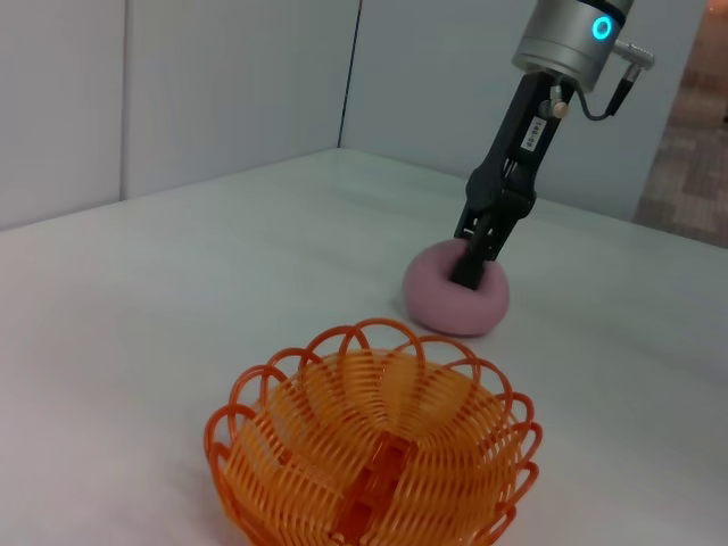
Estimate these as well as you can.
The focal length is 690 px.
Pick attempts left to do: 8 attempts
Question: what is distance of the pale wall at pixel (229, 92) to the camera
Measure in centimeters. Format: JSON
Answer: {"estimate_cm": 65.5}

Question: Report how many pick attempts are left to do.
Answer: 8 attempts

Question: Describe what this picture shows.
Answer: A robot arm's gripper is at a soft-looking pink round object on a white surface, behind an empty orange woven basket with a looped rim.

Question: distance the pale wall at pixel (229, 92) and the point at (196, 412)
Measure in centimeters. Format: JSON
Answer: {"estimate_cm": 40.5}

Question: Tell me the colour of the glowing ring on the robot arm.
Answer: The glowing ring is bright cyan blue.

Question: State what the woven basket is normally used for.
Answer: Holding or carrying things

